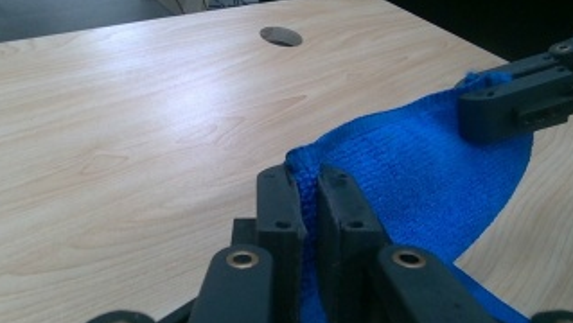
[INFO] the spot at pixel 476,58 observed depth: 510 mm
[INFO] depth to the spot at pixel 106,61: 337 mm
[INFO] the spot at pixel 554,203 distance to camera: 319 mm
